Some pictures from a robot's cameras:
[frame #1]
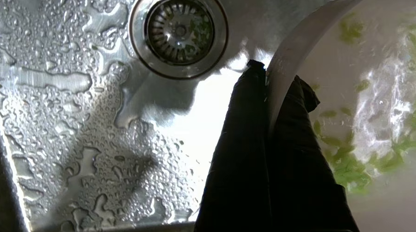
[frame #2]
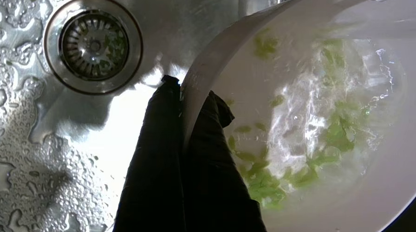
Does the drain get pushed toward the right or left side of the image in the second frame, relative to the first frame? left
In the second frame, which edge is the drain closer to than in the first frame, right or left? left
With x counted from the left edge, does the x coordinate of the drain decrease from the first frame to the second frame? yes
